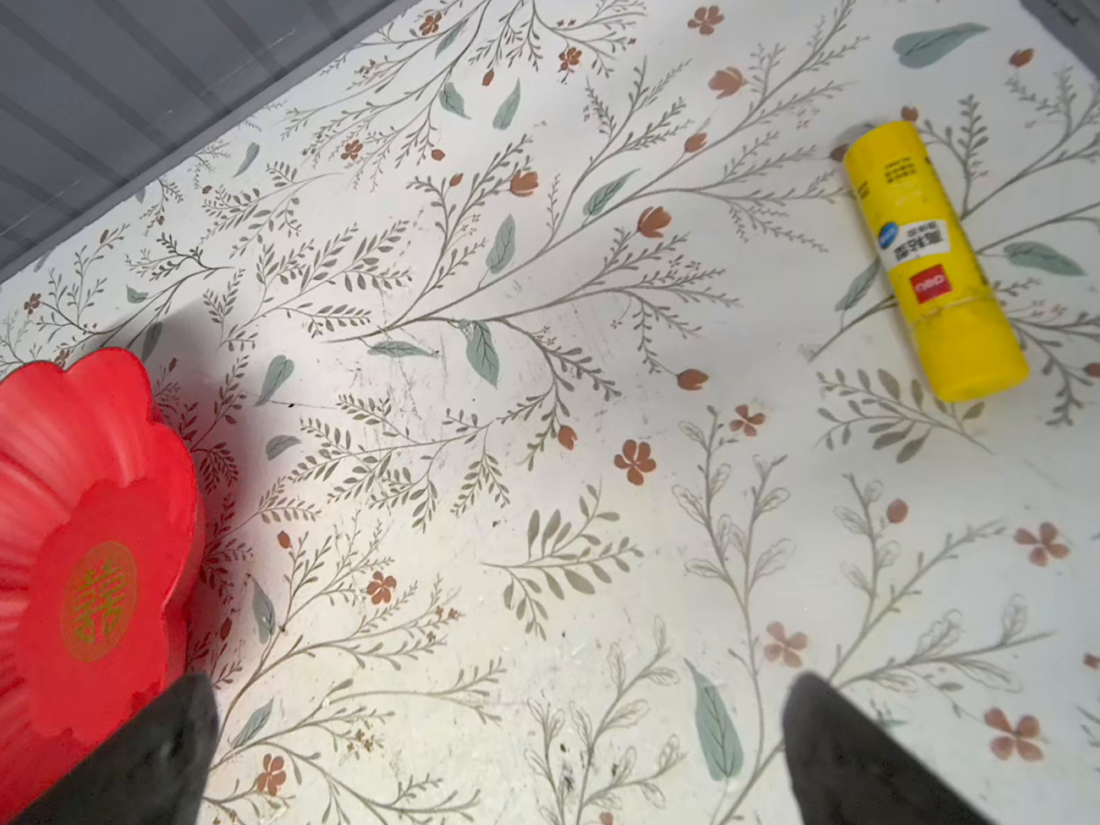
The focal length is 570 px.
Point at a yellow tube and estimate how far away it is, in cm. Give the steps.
Location: (968, 349)
Opposite edges: (871, 130), (988, 395)
Size in pixels = √((988 - 871)² + (395 - 130)²) = 290 px
Actual size ≈ 9.8 cm
Depth = focal length × actual size / size in pixels = 570 × 9.8 / 290 = 19.3 cm
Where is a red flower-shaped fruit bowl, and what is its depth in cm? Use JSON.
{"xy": [20, 639], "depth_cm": 33.8}
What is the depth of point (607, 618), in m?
0.221
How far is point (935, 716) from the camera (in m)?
0.176
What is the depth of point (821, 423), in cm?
21.3
